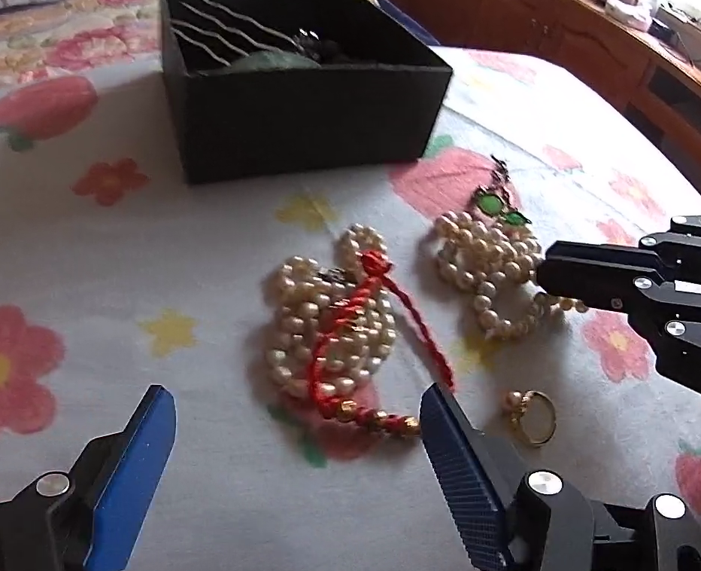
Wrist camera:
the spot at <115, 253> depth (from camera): 16.7 centimetres
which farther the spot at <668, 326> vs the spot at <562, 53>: the spot at <562, 53>
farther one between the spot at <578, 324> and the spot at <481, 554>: the spot at <578, 324>
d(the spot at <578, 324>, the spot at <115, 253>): 20.4 centimetres
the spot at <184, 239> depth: 17.9 centimetres
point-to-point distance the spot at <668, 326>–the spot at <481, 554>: 10.9 centimetres
